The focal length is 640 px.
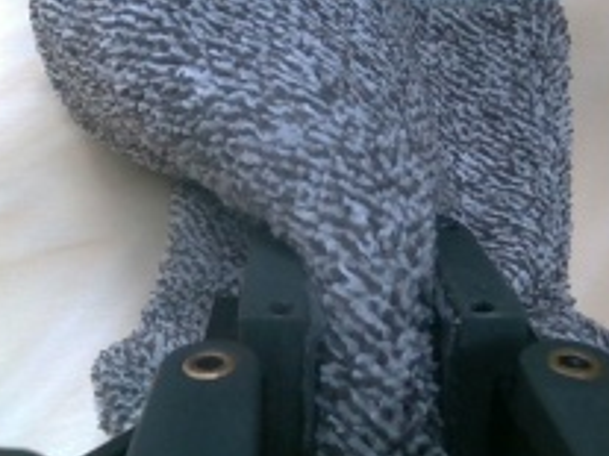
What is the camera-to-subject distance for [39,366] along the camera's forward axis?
13.3cm

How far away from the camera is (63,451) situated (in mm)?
123

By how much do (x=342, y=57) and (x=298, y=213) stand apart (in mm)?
26

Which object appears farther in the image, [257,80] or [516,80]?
[516,80]

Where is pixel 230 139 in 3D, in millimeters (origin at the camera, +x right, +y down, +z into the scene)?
(-9, -11, 80)

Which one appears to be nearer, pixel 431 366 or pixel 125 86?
pixel 431 366

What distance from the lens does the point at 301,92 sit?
0.267 feet

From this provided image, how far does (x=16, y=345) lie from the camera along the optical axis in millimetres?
134

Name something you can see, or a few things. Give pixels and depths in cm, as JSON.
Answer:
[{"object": "grey knitted cloth", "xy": [319, 148], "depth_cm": 7.7}]

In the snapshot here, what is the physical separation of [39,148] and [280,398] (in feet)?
0.398

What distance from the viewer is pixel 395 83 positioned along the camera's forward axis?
0.297ft

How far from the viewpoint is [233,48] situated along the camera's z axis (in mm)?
85

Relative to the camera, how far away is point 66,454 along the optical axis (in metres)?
0.123

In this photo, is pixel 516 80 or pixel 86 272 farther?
pixel 86 272

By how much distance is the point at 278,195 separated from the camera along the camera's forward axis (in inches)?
3.00

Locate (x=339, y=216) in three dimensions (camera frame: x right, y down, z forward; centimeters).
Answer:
(0.4, -0.1, 7.3)

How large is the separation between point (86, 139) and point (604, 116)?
15.9 cm
